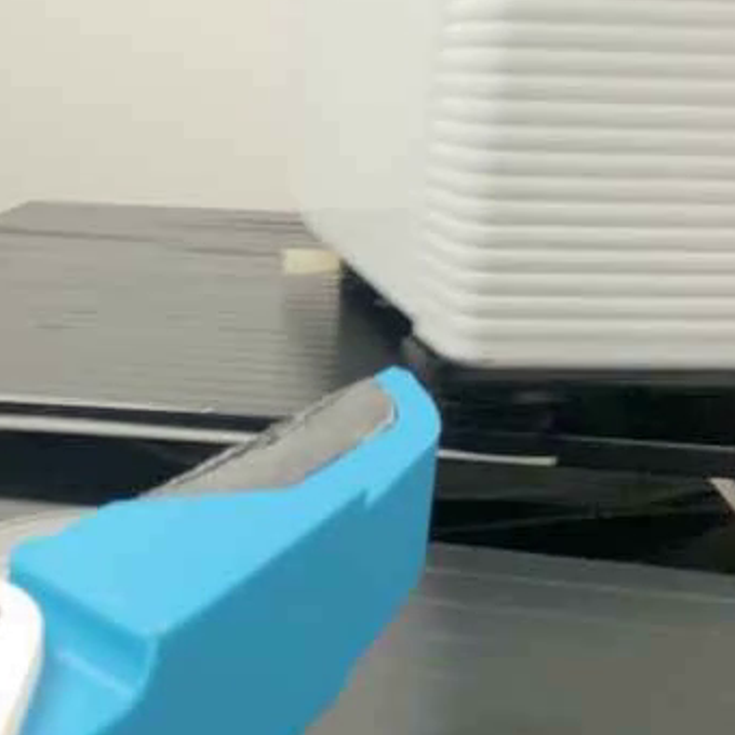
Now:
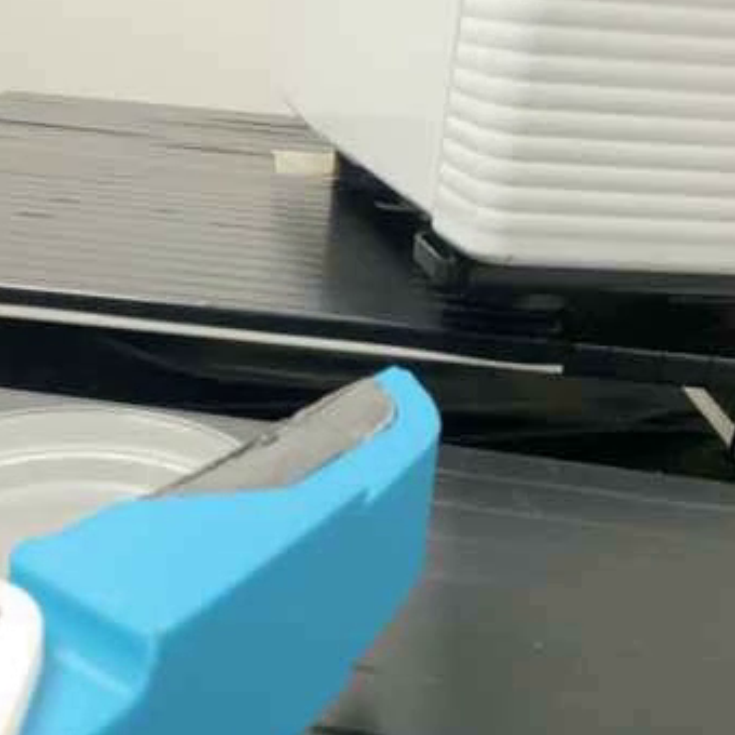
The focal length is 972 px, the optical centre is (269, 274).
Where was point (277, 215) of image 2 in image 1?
[285, 316]
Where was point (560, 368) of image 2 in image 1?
[554, 460]
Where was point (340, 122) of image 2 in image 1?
[337, 219]
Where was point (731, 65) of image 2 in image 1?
[680, 177]
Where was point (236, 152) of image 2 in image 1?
[247, 253]
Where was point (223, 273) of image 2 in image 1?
[230, 378]
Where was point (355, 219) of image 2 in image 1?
[359, 318]
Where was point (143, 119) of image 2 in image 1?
[159, 224]
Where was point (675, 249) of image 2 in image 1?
[644, 347]
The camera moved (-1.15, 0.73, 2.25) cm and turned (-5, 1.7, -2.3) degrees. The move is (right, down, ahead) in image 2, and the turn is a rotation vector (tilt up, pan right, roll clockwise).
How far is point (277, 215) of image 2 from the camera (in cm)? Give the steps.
In image 1: (285, 316)
Lens distortion: small
With the camera's turn undone = (285, 316) rotated by (5, -1.7, 2.3) degrees = (256, 231)
Disparity in x = 256 - 277 = -21 px
Pixels from centre = 256 - 269 = -13 px
Depth = (focal length × move right - pixels from centre × move ahead) / disparity = (972 × (-1.15) - (-13) × 2.25) / (-21) = (-1117.8 - (-29.25)) / (-21) = -1088.55 / (-21) = 51.8 cm
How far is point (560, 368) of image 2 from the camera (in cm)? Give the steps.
In image 1: (554, 460)
Lens distortion: small
With the camera's turn undone = (554, 460) rotated by (5, -1.7, 2.3) degrees = (514, 383)
Disparity in x = 514 - 560 = -46 px
Pixels from centre = 514 - 269 = 245 px
Depth = (focal length × move right - pixels from centre × move ahead) / disparity = (972 × (-1.15) - 245 × 2.25) / (-46) = (-1117.8 - 551.25) / (-46) = -1669.05 / (-46) = 36.3 cm
